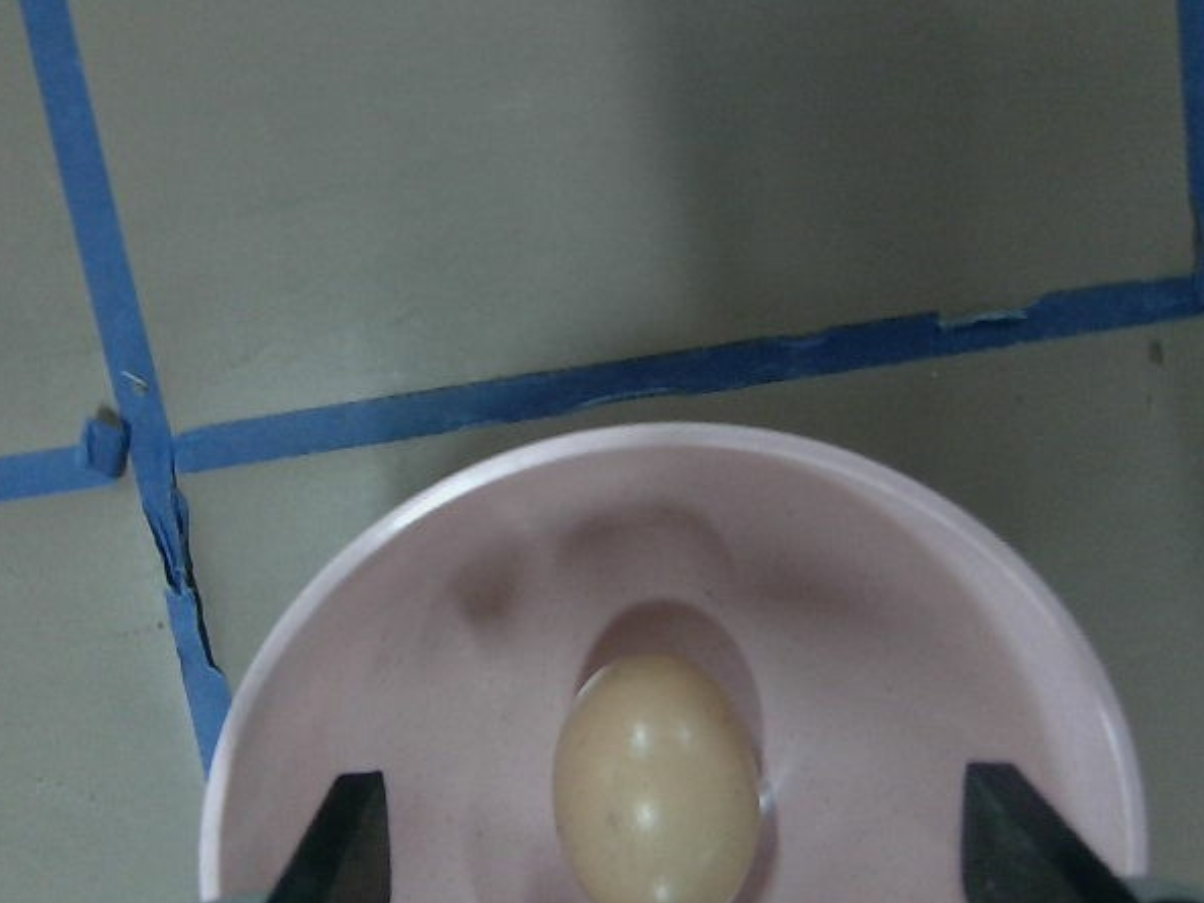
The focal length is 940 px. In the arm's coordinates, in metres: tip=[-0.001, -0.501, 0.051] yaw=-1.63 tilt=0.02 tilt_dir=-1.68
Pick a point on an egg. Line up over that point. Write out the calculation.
Egg: at (654, 786)
Spot straight below the gripper: (657, 740)
Error right in the picture ≈ -0.002 m
Error up in the picture ≈ -0.008 m
Picture right, in the arm's axes = (cos(yaw), sin(yaw)) = (cos(-1.63), sin(-1.63)) = (-0.059, -0.998)
Picture up, in the arm's axes = (-sin(yaw), cos(yaw)) = (0.998, -0.059)
Move = error right × picture right + error up × picture up = -0.002 × (-0.059, -0.998) + (-0.008) × (0.998, -0.059) = (-0.008, 0.002) m
New position = tip + move = (-0.001, -0.501) + (-0.008, 0.002) = (-0.009, -0.499) m
Distance to move = √((-0.008)² + 0.002²) = 0.008 m
Lined up before moving (within 0.02 m)? 0.008 < 0.02, so yes
